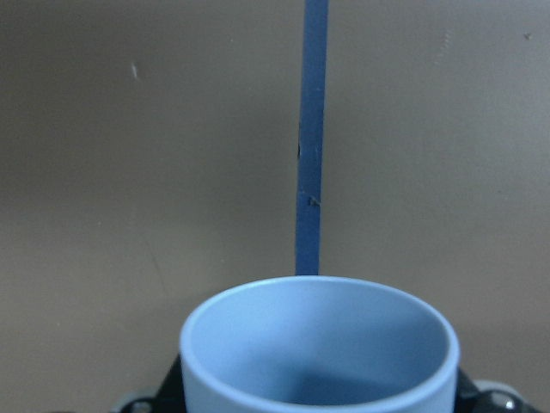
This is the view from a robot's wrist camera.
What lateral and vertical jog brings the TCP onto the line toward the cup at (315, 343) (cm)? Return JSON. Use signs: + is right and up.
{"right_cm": 0.2, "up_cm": 1.2}

